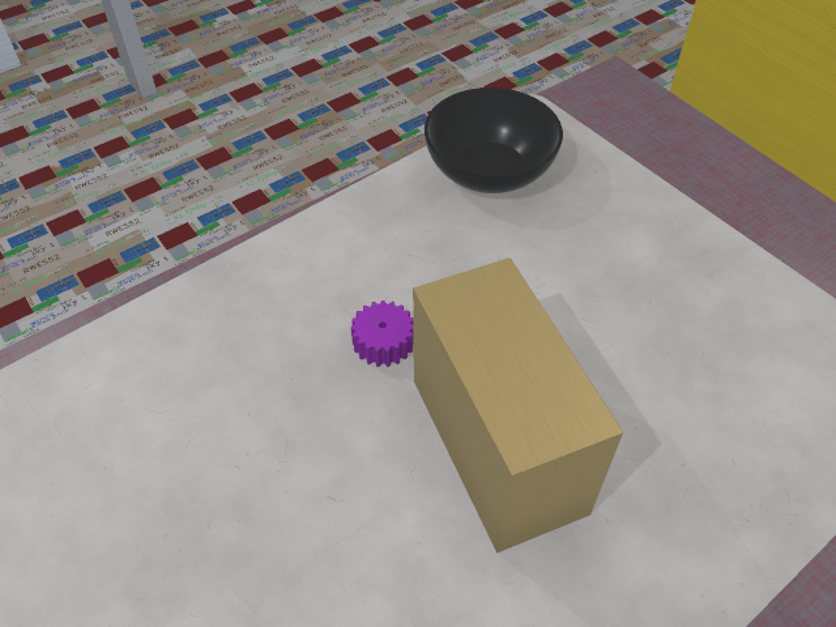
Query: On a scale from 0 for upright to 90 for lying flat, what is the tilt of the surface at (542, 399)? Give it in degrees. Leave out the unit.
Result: 90
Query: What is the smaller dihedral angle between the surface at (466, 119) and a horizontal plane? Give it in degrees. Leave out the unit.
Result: 57
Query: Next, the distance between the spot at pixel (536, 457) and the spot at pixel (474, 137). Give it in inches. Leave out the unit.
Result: 14.8
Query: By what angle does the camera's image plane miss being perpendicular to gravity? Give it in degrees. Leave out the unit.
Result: 38
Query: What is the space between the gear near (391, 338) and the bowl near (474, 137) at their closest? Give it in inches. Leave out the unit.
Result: 5.0
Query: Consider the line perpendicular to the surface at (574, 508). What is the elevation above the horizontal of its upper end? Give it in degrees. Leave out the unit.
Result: 0
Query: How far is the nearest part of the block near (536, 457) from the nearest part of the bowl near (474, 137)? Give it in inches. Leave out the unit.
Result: 5.4
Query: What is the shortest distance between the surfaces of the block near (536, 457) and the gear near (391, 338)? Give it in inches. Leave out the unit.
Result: 0.7
